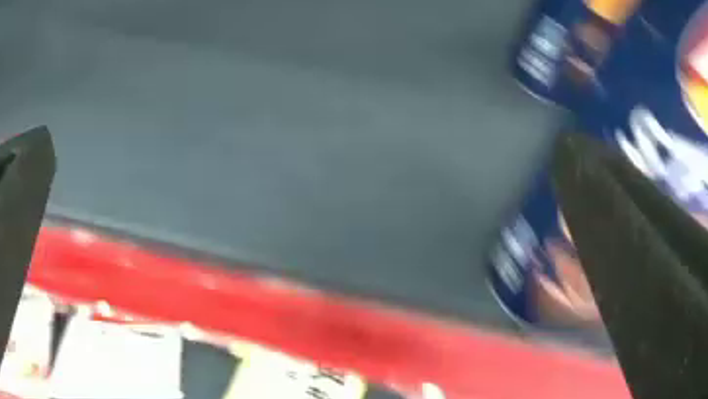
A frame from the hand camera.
Relative to the camera, the spot at 484,96 sits at a depth of 37cm.
Relative to the camera, the spot at 272,220 sits at a depth of 31cm.
Relative to the camera, the spot at 358,130 sits at a depth of 35cm.
Relative to the camera, the spot at 486,87 sits at a depth of 38cm.
Relative to the camera, the spot at 116,364 sits at a depth of 65cm.
Relative to the camera, the spot at 235,180 sits at a depth of 32cm.
